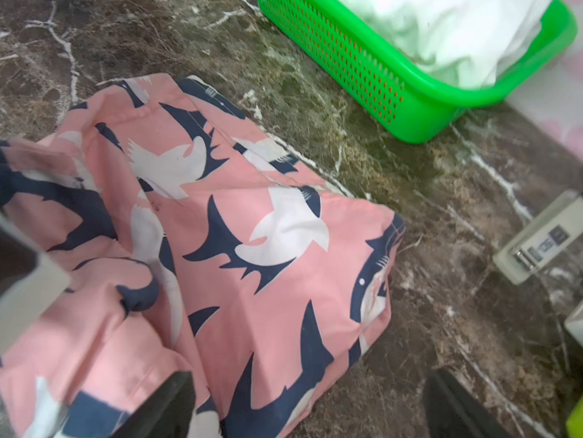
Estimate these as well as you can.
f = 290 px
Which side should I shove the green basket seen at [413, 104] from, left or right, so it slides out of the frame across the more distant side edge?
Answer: right
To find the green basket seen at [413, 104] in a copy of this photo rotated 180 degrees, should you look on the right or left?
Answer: left
